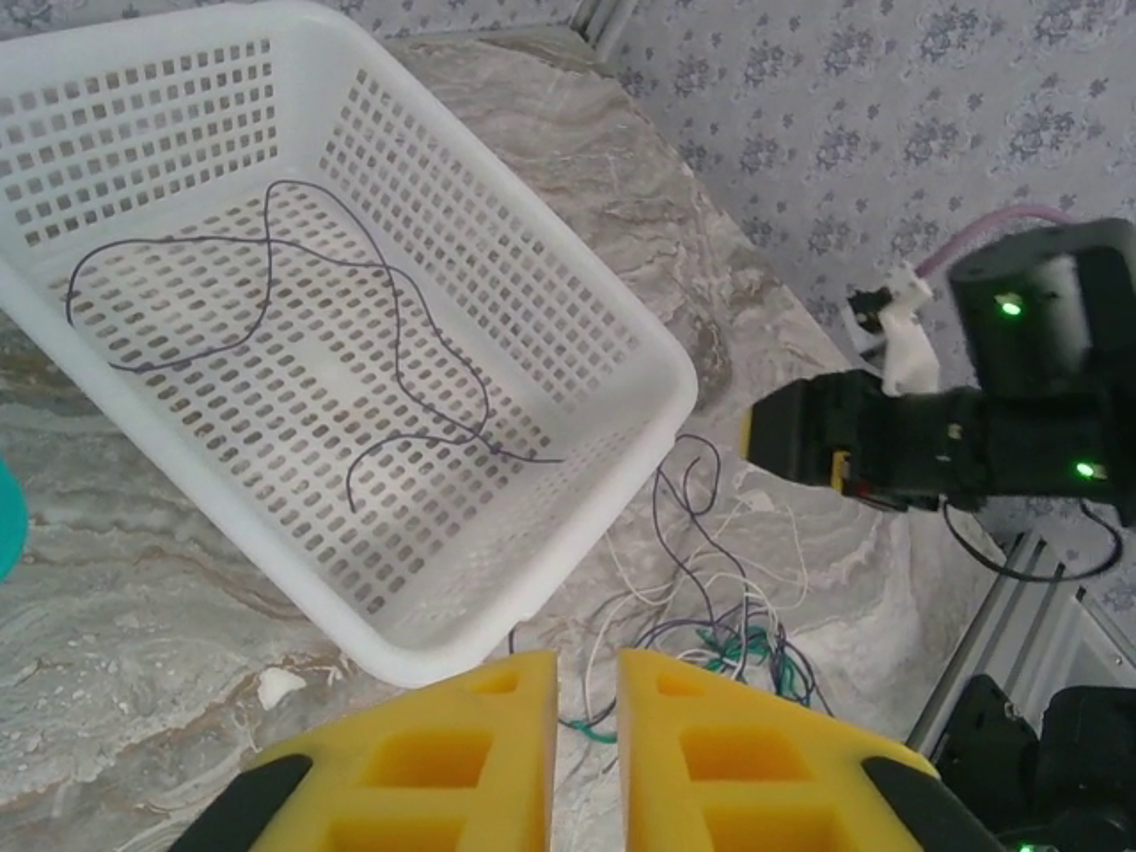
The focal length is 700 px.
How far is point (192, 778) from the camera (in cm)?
30.9
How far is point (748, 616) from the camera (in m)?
0.490
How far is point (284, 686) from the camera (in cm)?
34.2
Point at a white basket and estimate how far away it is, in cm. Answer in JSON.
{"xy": [611, 313], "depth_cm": 43.2}
